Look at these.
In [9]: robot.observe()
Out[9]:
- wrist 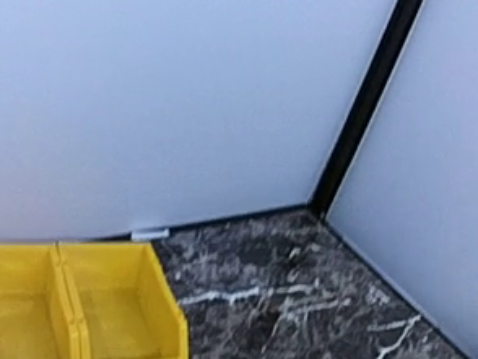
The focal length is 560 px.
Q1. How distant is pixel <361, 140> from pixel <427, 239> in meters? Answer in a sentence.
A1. The distance is about 0.225m.

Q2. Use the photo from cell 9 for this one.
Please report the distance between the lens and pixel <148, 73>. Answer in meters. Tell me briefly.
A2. Somewhere near 0.704m.

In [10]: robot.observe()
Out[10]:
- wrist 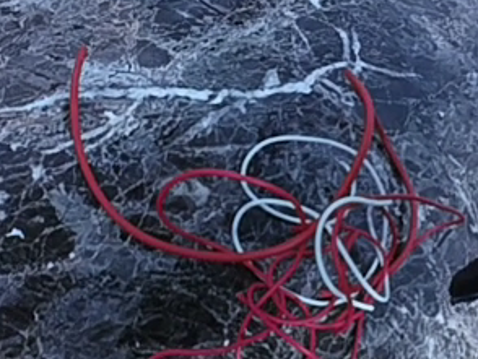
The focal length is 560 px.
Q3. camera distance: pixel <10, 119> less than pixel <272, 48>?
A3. Yep.

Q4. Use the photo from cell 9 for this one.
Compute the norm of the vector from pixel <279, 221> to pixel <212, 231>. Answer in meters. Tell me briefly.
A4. Just about 0.140m.

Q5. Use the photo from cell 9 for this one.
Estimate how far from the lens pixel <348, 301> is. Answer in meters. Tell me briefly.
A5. Depth: 0.834m.

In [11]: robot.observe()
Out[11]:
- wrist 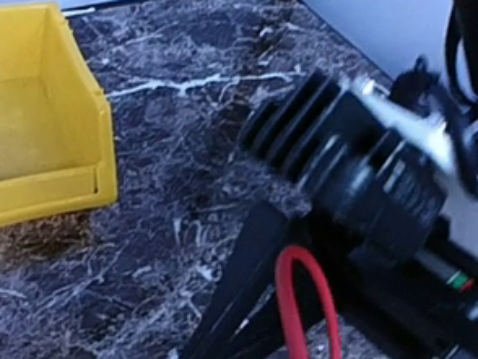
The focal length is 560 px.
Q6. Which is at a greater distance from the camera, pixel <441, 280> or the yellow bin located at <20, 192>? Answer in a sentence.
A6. That would be the yellow bin located at <20, 192>.

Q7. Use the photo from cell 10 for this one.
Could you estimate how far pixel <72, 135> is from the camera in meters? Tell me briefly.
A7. Somewhere near 0.210m.

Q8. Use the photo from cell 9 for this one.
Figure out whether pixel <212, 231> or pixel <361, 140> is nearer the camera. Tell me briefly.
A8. Closer: pixel <212, 231>

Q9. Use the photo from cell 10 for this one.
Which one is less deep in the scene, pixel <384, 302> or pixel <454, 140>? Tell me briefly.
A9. Pixel <384, 302>.

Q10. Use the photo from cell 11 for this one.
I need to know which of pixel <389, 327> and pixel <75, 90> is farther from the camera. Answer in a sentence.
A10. That's pixel <75, 90>.

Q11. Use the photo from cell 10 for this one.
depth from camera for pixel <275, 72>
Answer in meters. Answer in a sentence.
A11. Pixel <275, 72> sits about 0.268m away.

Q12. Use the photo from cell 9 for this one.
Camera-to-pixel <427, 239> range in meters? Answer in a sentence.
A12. I'd estimate 0.919m.

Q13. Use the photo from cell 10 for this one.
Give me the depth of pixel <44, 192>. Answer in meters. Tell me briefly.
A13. Around 0.196m.

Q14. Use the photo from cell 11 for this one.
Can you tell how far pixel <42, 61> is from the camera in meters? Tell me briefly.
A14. Roughly 0.460m from the viewpoint.

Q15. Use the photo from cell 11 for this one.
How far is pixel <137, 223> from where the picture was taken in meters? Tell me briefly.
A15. 0.415m.

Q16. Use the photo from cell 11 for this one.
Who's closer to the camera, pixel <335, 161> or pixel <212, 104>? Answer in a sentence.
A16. Pixel <335, 161> is closer to the camera.

